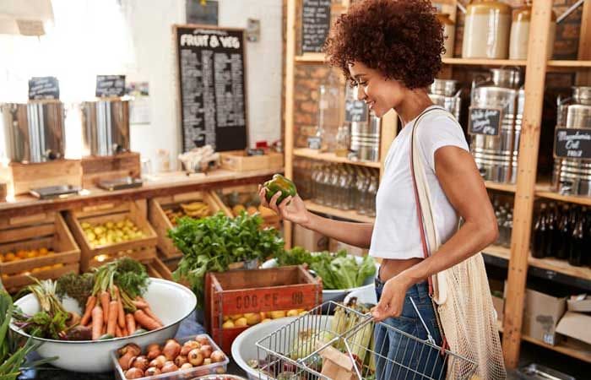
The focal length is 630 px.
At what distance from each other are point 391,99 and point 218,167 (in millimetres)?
3291

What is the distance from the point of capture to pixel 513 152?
354cm

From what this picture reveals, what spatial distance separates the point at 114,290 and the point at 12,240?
1842 mm

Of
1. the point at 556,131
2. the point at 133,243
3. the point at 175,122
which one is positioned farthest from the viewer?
the point at 175,122

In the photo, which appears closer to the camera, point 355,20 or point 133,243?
point 355,20

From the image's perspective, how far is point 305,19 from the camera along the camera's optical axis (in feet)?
14.5

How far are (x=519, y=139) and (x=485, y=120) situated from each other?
21cm

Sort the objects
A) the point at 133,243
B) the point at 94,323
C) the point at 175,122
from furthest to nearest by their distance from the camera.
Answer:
the point at 175,122, the point at 133,243, the point at 94,323

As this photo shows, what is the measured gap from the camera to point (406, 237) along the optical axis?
160 cm

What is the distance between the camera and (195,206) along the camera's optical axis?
175 inches

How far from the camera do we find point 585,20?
11.8 ft

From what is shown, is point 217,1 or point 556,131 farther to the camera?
point 217,1

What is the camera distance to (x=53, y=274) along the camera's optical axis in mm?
3592

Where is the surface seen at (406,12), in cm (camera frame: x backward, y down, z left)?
(-158, -45, -28)

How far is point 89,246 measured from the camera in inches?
146

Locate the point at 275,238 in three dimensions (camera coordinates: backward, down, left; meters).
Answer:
(-2.46, 0.19, 0.08)

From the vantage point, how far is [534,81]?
10.8 feet

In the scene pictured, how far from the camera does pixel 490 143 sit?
3584 millimetres

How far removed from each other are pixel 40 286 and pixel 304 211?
0.99 meters

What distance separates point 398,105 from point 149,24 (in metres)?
3.19

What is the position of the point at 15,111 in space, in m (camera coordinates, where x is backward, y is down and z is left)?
(-3.61, -0.45, 1.61)

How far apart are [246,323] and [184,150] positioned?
2798 millimetres

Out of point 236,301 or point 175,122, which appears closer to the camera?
point 236,301
